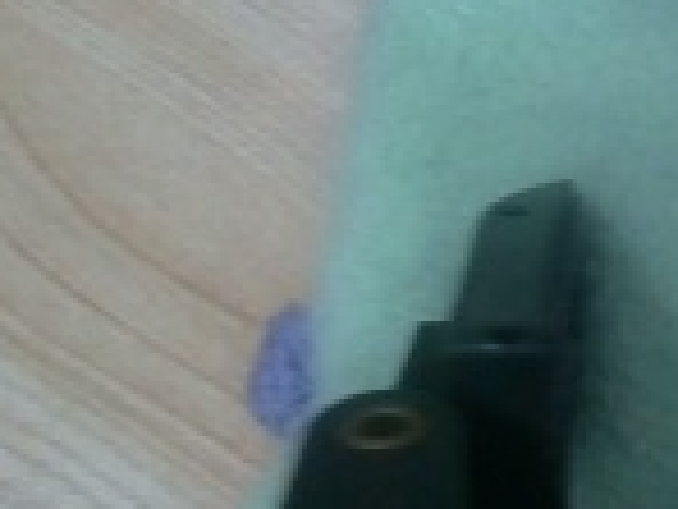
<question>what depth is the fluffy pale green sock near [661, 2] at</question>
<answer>approximately 0.086 meters</answer>
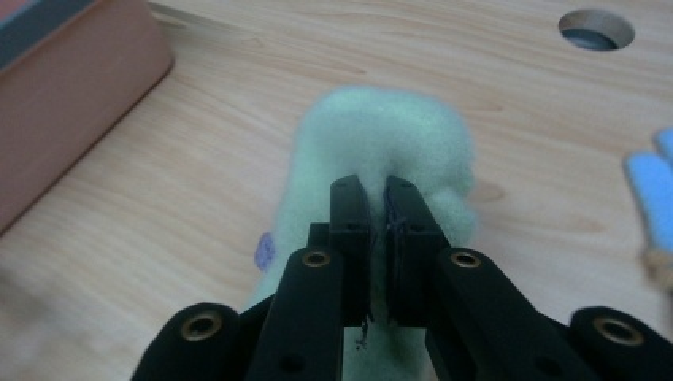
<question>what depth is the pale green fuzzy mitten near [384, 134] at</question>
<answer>approximately 0.097 meters</answer>
